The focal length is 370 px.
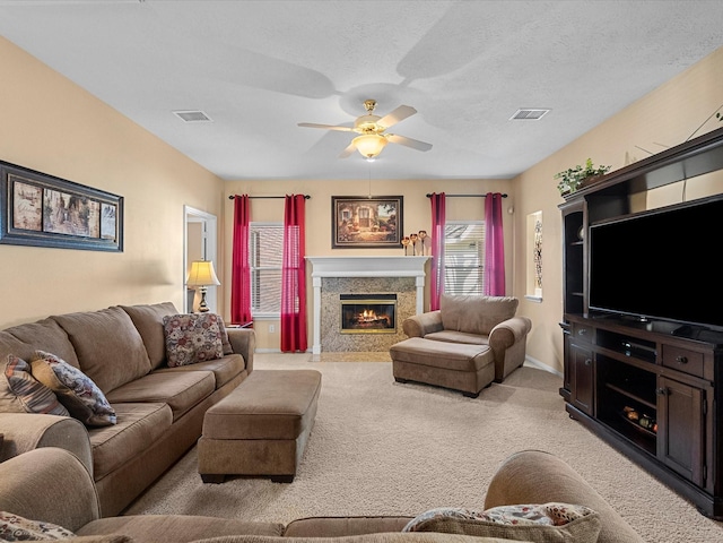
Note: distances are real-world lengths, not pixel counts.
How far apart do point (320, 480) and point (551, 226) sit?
3.97m

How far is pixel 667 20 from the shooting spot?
6.96 feet

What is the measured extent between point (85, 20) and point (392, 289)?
4.57 metres

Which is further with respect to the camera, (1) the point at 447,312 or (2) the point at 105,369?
(1) the point at 447,312

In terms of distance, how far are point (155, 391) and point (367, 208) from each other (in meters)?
4.17

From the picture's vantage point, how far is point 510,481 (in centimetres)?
113

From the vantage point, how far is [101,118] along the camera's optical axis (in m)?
3.17

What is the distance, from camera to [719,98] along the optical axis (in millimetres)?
2455

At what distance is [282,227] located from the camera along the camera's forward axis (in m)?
6.00

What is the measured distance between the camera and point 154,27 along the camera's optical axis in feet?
7.15

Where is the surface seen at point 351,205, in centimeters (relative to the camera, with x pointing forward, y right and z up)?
(593, -15, 105)

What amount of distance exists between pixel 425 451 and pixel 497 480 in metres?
1.57

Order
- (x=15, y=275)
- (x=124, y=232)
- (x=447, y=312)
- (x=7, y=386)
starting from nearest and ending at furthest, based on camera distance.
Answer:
(x=7, y=386), (x=15, y=275), (x=124, y=232), (x=447, y=312)

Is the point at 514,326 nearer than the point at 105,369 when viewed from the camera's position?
No

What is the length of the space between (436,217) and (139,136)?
405 cm

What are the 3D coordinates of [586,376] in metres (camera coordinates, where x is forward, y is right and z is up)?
(3.05, 1.85, -0.86)

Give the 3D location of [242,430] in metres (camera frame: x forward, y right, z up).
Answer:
(2.21, -0.71, -0.94)

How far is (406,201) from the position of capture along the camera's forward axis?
594 centimetres

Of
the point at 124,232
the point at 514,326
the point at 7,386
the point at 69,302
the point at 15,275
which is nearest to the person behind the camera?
the point at 7,386

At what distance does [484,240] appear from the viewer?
5.98 meters

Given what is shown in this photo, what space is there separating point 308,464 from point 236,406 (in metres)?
0.65

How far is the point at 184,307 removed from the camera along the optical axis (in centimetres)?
468

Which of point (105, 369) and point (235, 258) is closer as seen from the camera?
point (105, 369)
